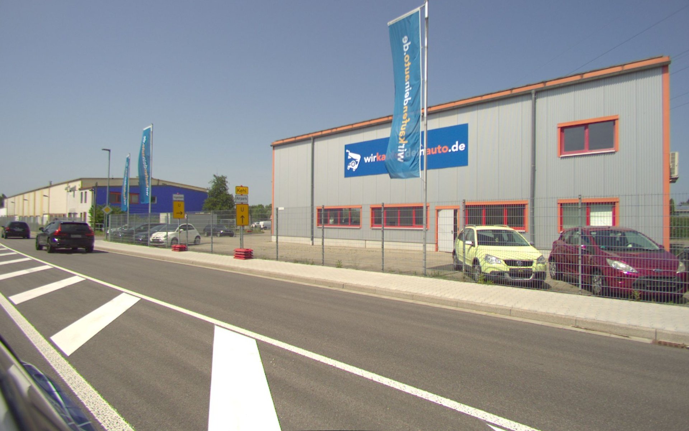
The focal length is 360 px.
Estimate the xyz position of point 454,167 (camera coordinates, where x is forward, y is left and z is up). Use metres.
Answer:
(18.02, -5.83, 2.27)

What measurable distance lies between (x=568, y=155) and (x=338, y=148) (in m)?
12.9

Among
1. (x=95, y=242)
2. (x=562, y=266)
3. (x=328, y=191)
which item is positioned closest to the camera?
(x=562, y=266)

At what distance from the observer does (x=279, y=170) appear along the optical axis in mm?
27195

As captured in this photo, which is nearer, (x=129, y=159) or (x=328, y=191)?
(x=328, y=191)

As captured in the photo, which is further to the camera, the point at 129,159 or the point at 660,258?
the point at 129,159

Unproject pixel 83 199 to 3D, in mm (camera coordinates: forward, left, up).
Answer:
(55251, 39454, 2239)

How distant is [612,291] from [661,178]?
8.56 metres

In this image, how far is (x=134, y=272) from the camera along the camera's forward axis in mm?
11497

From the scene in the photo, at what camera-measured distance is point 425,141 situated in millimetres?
10300

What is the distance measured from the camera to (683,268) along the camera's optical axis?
22.8ft

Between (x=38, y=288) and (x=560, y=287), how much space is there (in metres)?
12.4

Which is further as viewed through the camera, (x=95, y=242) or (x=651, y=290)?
(x=95, y=242)

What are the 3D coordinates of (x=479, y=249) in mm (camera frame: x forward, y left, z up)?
(9212, -3609, -886)

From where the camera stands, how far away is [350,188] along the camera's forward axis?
2256cm

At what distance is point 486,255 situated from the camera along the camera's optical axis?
29.7 feet

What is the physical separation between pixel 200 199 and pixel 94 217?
2124 cm

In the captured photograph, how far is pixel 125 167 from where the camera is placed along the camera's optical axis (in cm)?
3427

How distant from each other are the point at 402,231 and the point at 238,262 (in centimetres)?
950

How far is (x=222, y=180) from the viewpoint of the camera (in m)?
64.0

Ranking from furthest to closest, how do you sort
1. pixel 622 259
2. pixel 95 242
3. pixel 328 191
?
pixel 328 191, pixel 95 242, pixel 622 259

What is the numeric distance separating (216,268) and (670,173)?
54.5 feet

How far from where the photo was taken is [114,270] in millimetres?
11794
